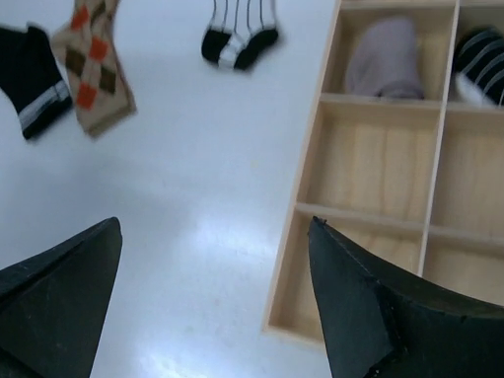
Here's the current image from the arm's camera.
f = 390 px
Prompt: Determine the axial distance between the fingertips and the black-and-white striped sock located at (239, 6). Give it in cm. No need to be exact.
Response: 41 cm

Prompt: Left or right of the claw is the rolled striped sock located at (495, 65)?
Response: right

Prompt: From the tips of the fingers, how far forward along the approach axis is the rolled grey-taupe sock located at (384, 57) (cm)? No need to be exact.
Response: 24 cm

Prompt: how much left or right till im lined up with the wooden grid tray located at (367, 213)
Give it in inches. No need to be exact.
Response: 5 in right

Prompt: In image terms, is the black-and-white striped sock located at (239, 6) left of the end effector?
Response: no

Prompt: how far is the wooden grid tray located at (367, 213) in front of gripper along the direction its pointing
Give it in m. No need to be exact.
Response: 0.13 m

